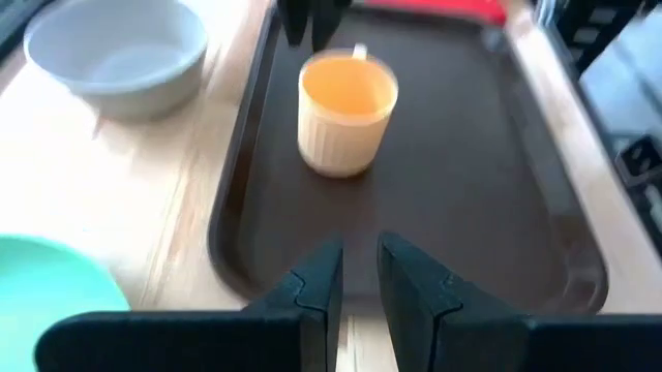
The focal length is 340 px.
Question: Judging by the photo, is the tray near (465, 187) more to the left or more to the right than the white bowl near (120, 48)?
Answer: right

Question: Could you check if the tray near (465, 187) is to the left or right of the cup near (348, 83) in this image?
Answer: right

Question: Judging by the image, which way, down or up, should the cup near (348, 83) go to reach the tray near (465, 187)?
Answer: down

